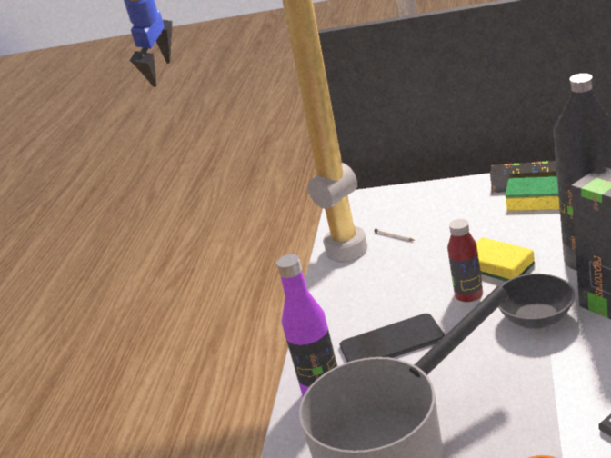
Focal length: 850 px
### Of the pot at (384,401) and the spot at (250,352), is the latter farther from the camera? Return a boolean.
True

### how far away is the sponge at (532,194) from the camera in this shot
Roughly 152 centimeters

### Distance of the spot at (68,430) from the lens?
Roughly 237 centimeters

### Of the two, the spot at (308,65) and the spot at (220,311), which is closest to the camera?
The spot at (308,65)

